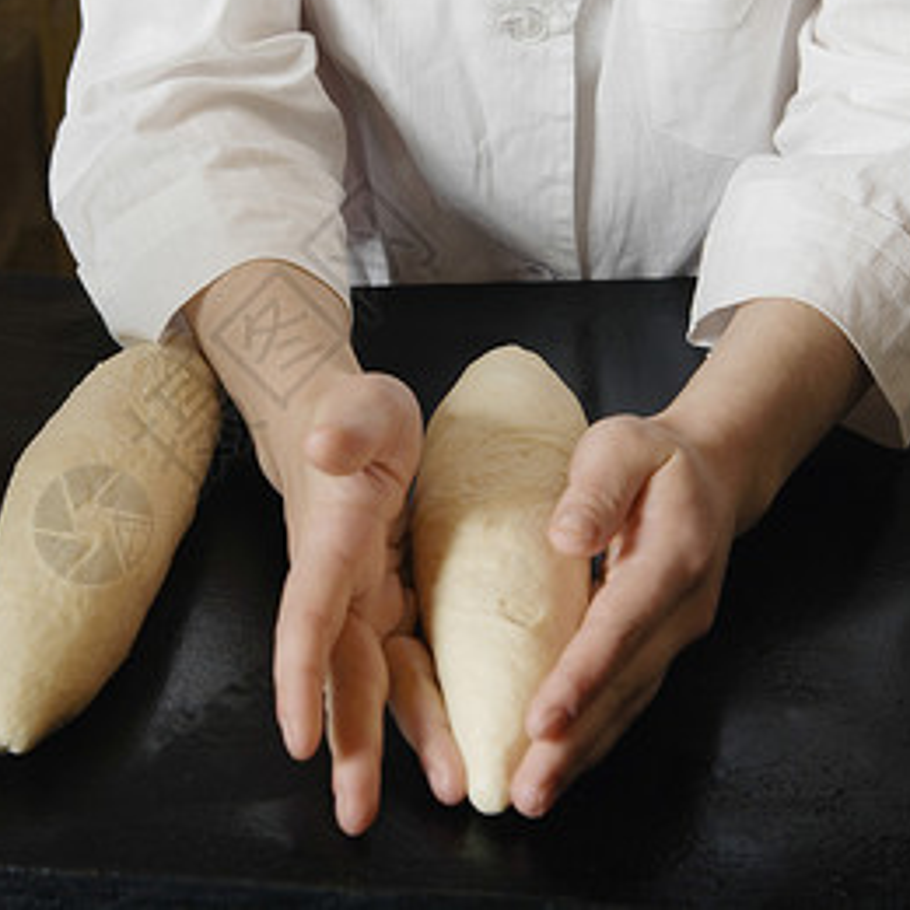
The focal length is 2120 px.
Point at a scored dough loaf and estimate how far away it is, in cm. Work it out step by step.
Location: (495, 554)
Endpoints: (488, 813), (505, 348)
Apparent span = sqrt((505 - 488)^2 + (813 - 348)^2) = 465 px
Actual span ≈ 21.0 cm
Depth = focal length * actual span / apparent span = 2120 * 21.0 / 465 = 95.7 cm
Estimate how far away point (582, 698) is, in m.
0.85
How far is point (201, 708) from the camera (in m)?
0.92
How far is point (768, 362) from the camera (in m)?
1.01
